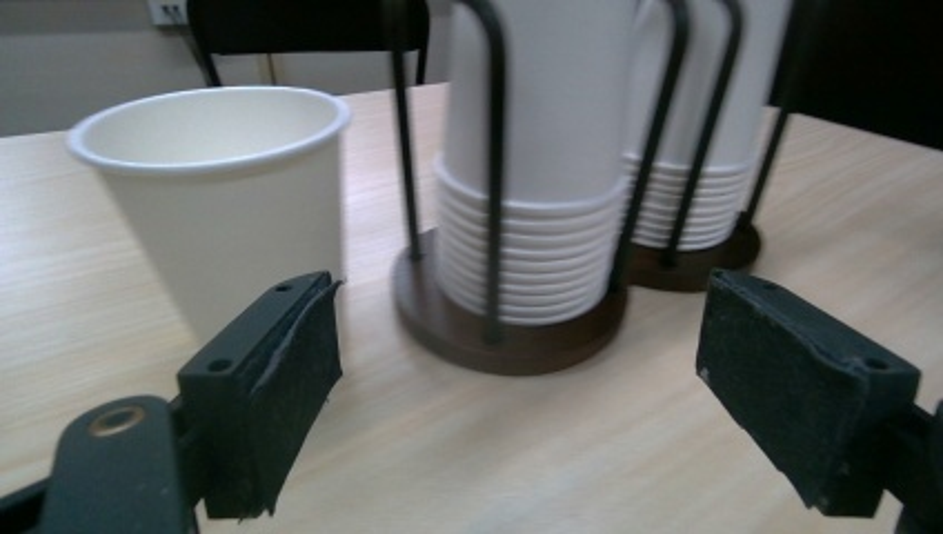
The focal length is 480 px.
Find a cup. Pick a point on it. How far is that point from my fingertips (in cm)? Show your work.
Where the fingertips would meet: pixel (513, 299), depth ≈ 11.4 cm
Cup: pixel (263, 228), depth ≈ 14.2 cm
Forward = object depth - fingertip depth = 14.2 - 11.4 = 2.8 cm
Right of the fingertips ≈ -7.1 cm
Down from the fingertips ≈ -1.9 cm
Distance = √(forward² + right² + down²) = √(2.8² + (-7.1)² + (-1.9)²) = 7.9 cm
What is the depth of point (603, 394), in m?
0.180
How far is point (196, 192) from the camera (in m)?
0.127
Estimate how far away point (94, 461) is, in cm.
5.3
